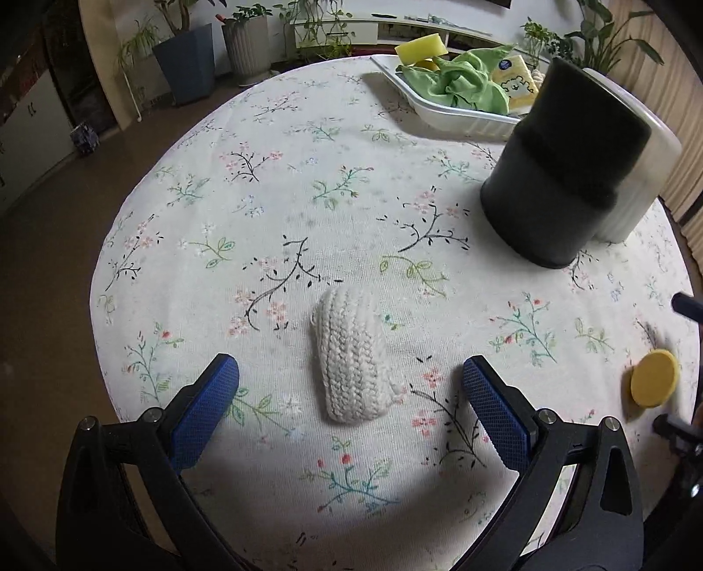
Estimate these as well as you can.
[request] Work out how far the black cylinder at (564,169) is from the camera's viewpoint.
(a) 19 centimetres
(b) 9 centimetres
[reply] (b) 9 centimetres
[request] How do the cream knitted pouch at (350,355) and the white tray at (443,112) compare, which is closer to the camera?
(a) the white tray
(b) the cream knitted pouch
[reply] (b) the cream knitted pouch
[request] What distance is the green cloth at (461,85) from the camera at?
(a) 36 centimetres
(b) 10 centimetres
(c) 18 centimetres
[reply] (c) 18 centimetres
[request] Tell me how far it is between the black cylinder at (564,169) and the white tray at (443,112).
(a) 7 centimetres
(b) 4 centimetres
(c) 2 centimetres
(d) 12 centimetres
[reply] (d) 12 centimetres
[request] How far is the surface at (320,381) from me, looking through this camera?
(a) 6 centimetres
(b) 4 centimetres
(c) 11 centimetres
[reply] (c) 11 centimetres
